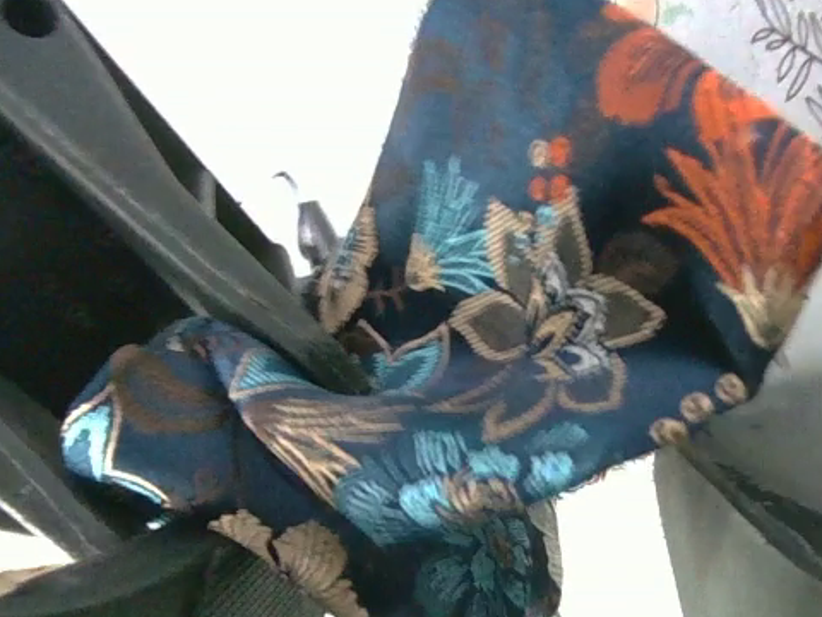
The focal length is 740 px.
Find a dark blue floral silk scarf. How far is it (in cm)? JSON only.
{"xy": [560, 292], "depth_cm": 9.0}
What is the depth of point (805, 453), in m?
0.115
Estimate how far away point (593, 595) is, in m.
0.222
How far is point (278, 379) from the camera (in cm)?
9.9
